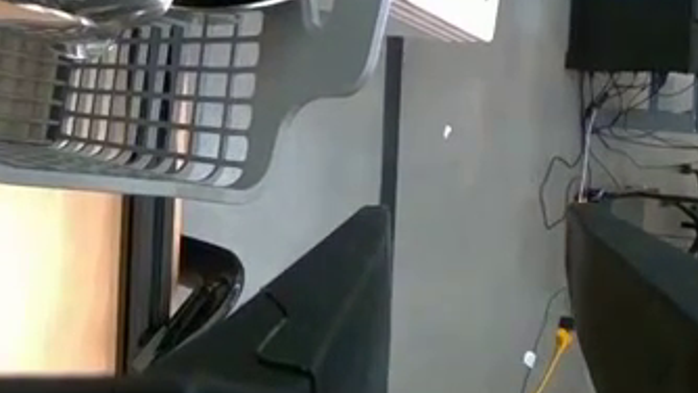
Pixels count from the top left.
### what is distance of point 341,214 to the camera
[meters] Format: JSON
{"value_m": 1.810}

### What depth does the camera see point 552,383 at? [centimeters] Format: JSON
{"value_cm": 293.2}

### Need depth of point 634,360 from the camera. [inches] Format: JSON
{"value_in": 3.2}

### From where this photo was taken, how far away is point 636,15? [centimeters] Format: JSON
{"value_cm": 253.0}

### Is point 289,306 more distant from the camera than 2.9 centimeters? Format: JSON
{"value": true}

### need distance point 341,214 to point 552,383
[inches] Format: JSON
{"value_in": 63.8}

